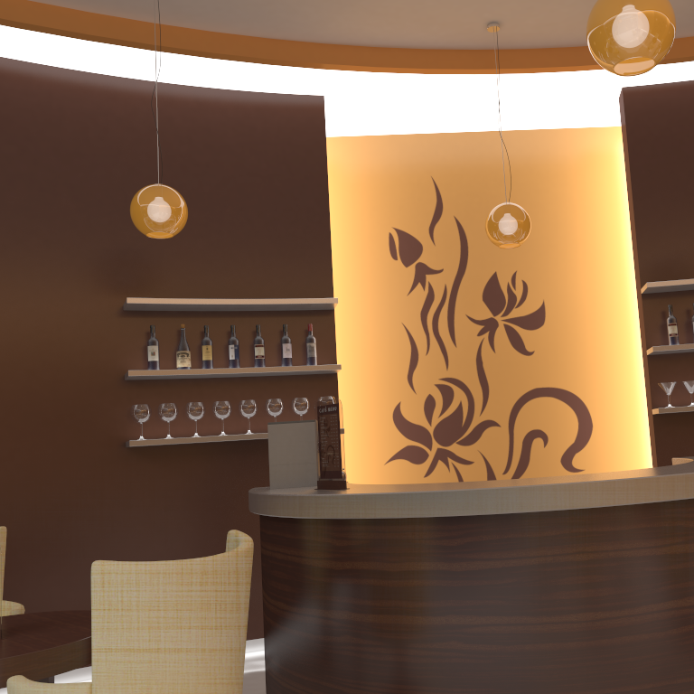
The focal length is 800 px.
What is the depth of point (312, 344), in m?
5.348
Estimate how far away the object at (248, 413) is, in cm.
520.0
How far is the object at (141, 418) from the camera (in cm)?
494.5
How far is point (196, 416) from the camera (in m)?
5.016
